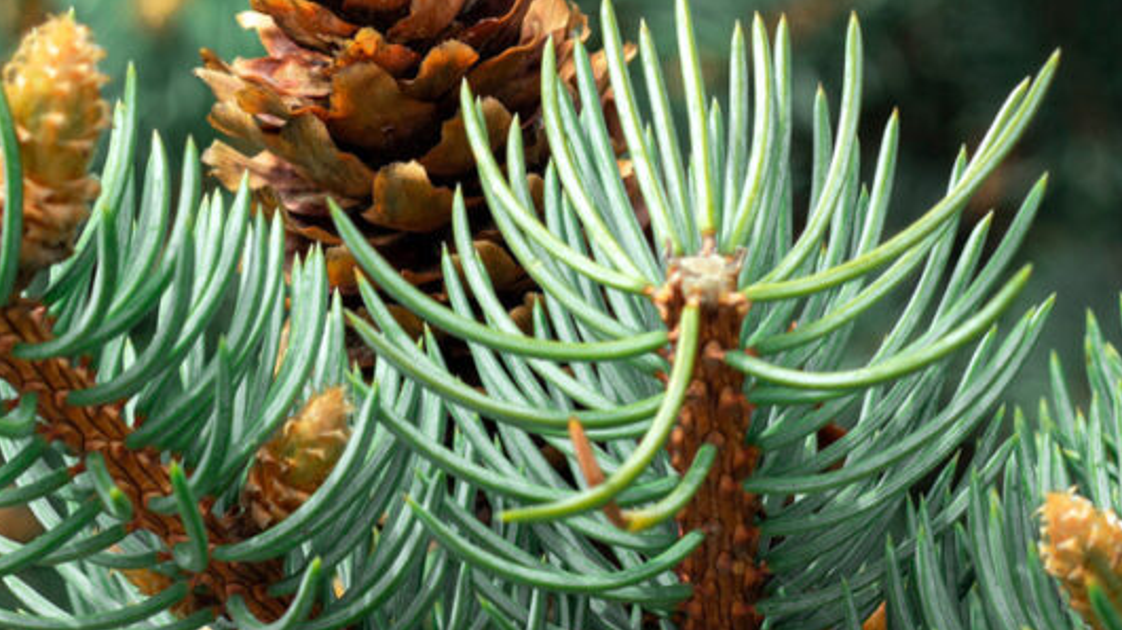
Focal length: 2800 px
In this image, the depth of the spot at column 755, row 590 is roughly 9.5 in.
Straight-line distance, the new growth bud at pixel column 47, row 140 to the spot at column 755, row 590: 2.9 in.
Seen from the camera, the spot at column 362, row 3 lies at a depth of 10.2 in.
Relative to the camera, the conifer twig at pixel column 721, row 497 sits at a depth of 9.0 in.
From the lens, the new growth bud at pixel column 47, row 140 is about 8.5 in away.
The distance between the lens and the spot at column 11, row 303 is 8.5 in.
